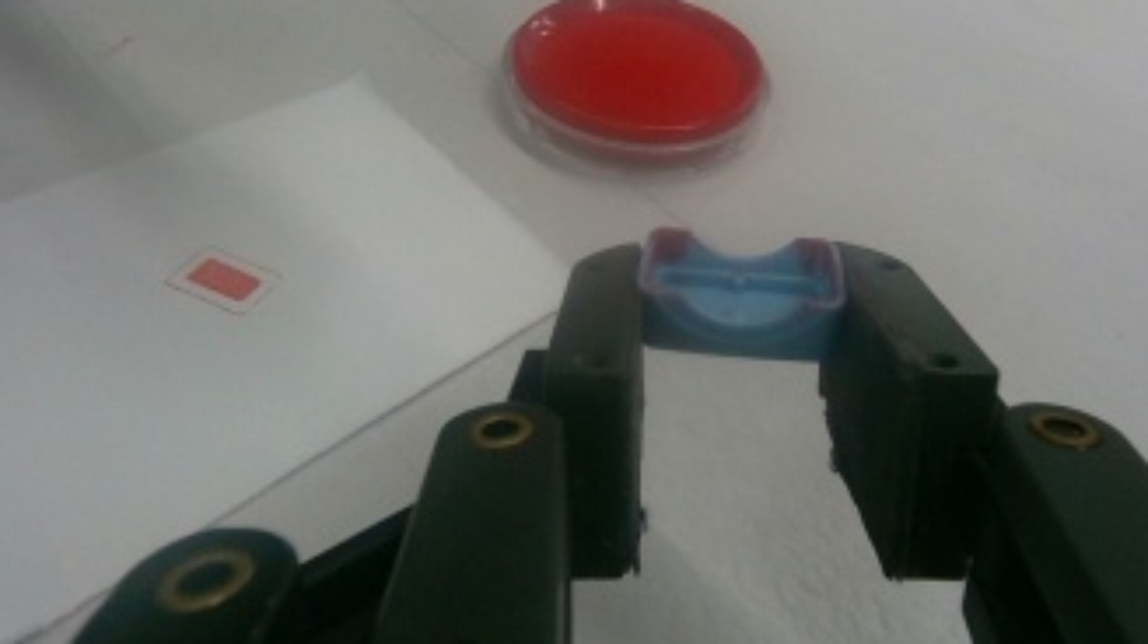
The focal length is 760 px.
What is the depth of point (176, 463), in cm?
14.2
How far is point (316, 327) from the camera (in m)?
0.166
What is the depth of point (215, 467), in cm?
14.2
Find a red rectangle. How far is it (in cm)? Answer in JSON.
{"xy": [225, 278], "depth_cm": 17.2}
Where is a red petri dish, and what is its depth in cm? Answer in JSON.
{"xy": [635, 64], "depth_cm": 22.9}
